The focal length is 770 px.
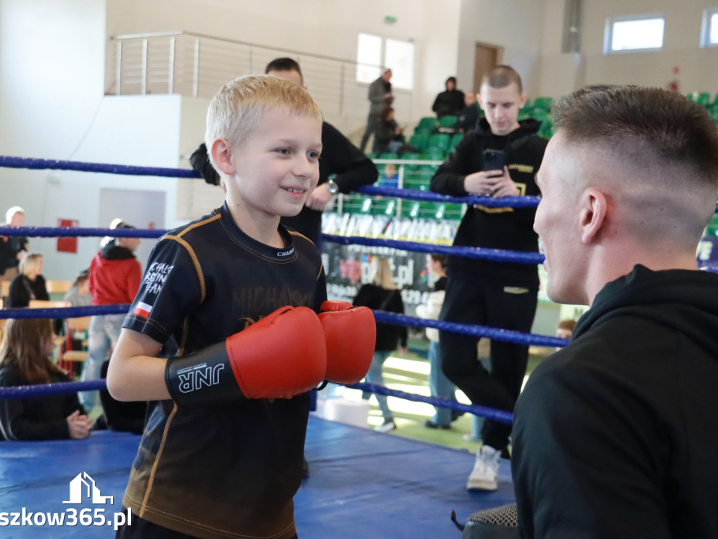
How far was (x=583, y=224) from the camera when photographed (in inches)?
33.4

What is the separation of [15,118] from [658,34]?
11.5m

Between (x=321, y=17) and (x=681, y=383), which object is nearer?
(x=681, y=383)

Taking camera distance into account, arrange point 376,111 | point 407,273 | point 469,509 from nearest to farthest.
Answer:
point 469,509 → point 407,273 → point 376,111

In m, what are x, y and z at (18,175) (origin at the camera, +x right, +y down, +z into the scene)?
(-5.89, -1.63, 13.39)

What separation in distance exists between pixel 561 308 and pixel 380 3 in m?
7.97

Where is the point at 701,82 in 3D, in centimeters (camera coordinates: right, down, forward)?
(596, -325, 1339)

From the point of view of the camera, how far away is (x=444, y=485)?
280 centimetres

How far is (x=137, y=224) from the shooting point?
515 inches

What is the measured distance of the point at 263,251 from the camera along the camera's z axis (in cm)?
156

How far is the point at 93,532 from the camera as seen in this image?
7.18ft

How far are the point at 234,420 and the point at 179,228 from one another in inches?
16.3

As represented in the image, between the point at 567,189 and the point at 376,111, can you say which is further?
the point at 376,111

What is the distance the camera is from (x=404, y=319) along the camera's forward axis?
9.76 feet

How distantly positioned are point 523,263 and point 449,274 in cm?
31

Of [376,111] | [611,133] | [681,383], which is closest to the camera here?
[681,383]

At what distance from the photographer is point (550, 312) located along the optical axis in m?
9.12

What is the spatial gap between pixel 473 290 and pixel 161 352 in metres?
1.54

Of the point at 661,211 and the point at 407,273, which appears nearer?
the point at 661,211

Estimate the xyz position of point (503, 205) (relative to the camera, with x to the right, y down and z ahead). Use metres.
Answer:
(0.52, -0.23, 2.75)

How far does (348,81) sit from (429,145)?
240 centimetres

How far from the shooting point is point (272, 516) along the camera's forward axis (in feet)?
4.85

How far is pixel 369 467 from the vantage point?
9.68 ft
